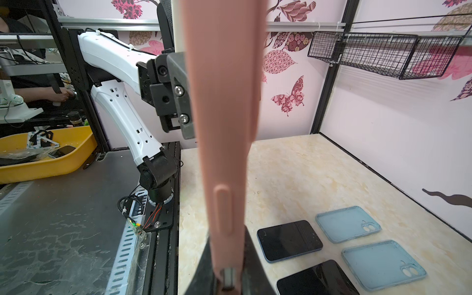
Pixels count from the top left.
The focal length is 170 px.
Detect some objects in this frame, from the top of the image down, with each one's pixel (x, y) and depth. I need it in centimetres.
1. black wire basket: [400, 56], 52.5 cm
2. black smartphone: [62, 151], 66.5 cm
3. light blue phone case: [342, 225], 43.7 cm
4. black smartphone: [280, 242], 39.0 cm
5. light blue phone case: [380, 265], 36.1 cm
6. black smartphone: [327, 277], 33.5 cm

